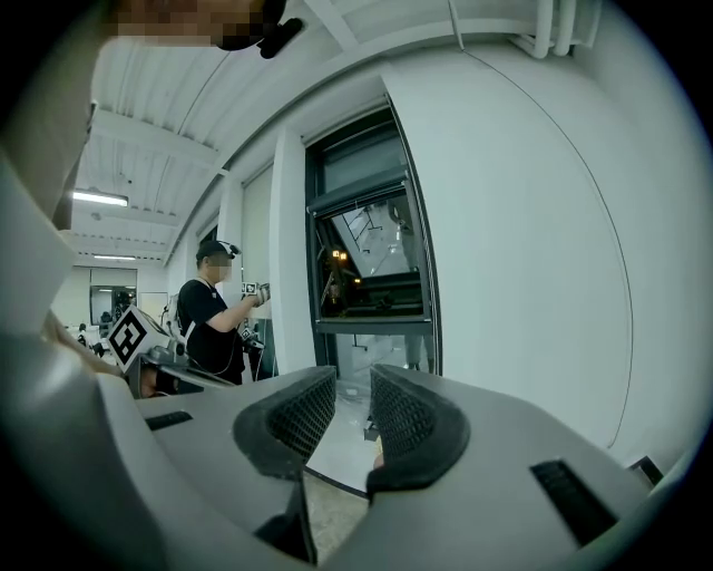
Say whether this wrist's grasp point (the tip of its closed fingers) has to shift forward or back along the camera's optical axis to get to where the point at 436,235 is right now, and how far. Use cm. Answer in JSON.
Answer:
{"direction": "forward", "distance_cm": 43.1}

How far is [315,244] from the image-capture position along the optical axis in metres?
1.173

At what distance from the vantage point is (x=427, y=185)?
54.9 cm

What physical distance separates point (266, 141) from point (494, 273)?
6.292 ft

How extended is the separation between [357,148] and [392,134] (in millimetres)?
339

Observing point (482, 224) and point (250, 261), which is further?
point (250, 261)

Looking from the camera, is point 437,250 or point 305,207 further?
point 305,207

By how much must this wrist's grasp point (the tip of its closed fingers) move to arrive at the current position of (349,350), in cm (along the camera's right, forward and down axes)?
(-2.8, 117.0, 47.3)

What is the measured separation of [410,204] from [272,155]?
1435mm

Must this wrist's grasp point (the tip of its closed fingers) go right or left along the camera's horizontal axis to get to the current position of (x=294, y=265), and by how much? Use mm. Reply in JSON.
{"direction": "left", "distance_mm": 358}

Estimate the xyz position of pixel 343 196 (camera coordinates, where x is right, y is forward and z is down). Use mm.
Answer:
(-64, 1012, -562)

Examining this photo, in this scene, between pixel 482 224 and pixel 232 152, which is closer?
pixel 482 224

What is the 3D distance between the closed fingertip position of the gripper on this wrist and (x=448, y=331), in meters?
0.529

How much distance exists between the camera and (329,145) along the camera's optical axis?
1232 mm

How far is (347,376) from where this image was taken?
1267 millimetres

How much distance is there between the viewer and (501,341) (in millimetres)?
421

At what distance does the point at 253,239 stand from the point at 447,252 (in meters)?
1.607

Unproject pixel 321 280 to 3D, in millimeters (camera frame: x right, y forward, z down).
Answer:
(-234, 1206, -26)

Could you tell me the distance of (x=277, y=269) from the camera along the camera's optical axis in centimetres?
89.4

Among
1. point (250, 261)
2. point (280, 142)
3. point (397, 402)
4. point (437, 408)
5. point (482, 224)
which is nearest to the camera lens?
point (437, 408)

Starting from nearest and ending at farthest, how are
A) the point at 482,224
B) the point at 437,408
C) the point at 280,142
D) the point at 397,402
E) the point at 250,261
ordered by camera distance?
the point at 437,408 → the point at 397,402 → the point at 482,224 → the point at 280,142 → the point at 250,261

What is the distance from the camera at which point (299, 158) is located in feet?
3.659

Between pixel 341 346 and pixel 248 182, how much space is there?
1.972m

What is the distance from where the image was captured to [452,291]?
20.02 inches

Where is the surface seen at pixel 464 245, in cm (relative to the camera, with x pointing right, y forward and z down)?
(36.5, 49.2, -12.7)

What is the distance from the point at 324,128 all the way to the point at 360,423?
2128 millimetres

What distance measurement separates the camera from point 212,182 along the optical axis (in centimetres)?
158.2
